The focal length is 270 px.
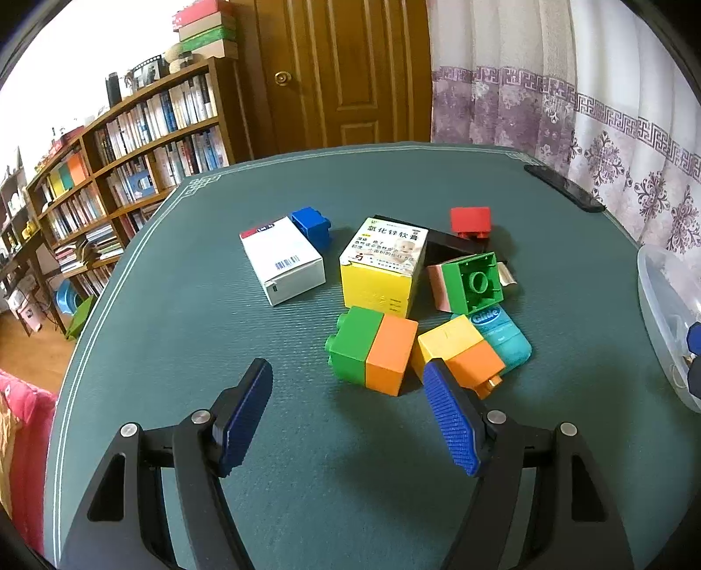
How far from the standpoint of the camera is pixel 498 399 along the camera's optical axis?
131mm

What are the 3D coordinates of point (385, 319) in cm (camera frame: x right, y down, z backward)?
(2.1, 1.4, -14.1)

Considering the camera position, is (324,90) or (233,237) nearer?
(233,237)

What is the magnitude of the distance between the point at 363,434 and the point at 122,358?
0.672 feet

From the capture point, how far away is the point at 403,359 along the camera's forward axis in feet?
0.408

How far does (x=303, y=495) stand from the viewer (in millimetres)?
105

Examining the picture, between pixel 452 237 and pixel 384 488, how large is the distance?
17.7 centimetres

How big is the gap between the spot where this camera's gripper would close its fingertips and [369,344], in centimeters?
1.5

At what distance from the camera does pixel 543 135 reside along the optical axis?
0.416 metres

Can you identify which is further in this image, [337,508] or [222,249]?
[222,249]

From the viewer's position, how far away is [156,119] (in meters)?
0.774

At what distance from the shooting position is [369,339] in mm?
134

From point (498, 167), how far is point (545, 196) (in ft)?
0.373

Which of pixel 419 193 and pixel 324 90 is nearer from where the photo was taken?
pixel 419 193

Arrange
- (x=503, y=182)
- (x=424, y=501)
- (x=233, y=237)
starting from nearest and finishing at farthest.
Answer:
(x=424, y=501) → (x=233, y=237) → (x=503, y=182)

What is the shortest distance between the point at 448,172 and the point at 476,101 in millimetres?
458

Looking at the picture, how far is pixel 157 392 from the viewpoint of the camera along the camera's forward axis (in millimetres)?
147

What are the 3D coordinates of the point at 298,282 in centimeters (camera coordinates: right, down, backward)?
(-3.4, -0.8, -19.2)

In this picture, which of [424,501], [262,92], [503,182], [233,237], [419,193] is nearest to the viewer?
[424,501]

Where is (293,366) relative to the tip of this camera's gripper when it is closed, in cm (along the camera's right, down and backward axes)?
(-3.2, 1.1, -2.9)

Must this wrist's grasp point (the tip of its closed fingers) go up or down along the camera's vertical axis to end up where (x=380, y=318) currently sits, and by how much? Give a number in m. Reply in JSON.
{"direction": "up", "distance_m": 0.021}

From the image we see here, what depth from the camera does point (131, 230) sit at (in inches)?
43.21

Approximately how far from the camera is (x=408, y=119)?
1.053 m

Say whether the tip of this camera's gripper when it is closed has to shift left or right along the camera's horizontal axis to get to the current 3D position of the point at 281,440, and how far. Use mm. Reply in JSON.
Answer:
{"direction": "left", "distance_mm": 35}

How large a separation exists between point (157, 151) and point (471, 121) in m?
1.260

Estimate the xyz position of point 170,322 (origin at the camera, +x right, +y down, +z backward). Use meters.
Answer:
(-0.149, 0.025, -0.192)

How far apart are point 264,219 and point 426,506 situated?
301mm
